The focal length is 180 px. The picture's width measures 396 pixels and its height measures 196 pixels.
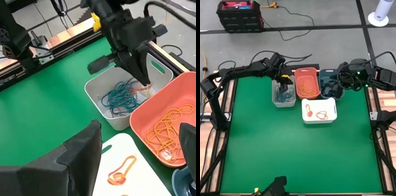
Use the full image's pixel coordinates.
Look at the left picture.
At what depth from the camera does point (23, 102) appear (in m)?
0.613

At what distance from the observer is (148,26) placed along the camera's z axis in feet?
0.968

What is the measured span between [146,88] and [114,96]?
9.4cm

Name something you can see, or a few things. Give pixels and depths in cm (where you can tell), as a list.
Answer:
- coral basket (187, 117): 40.2 cm
- thin pale-orange strand (148, 89)

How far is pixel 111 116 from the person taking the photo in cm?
47.6

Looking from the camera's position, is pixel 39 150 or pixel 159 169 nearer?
pixel 159 169

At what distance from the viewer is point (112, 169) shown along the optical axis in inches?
15.18

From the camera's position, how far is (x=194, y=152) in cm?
8.1

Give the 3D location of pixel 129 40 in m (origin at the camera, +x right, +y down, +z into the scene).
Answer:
(0.056, -0.102, 0.305)

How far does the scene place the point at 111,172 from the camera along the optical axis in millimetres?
384

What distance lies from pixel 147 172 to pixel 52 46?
23.42 inches

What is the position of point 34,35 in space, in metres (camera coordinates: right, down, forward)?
(-0.255, -0.254, 0.762)

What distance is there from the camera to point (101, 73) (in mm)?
493

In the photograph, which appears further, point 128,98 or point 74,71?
point 74,71

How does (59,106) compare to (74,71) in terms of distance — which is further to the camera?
(74,71)

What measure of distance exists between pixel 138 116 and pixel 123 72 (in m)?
0.173

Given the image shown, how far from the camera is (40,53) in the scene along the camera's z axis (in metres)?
0.701

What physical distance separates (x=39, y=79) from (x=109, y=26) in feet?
1.333
